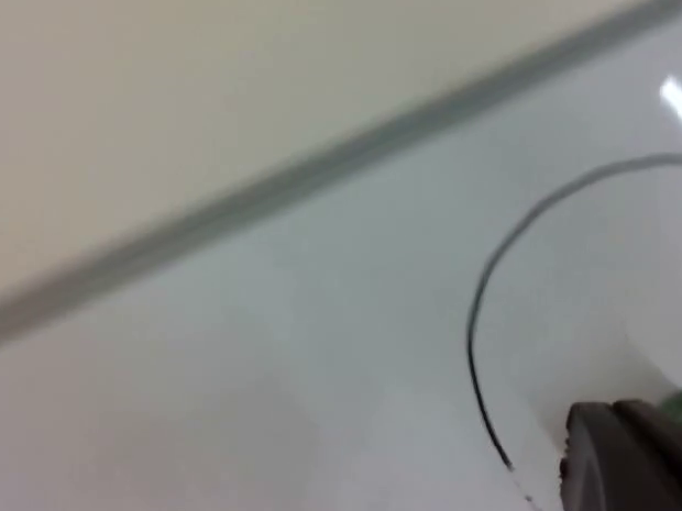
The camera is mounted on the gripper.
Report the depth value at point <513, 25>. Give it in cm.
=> 31.7
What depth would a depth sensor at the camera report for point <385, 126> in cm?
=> 29.1
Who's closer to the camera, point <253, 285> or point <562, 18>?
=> point <253, 285>
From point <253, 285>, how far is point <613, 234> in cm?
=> 14.9
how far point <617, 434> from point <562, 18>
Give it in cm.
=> 26.6
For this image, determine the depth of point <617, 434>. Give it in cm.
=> 10.2
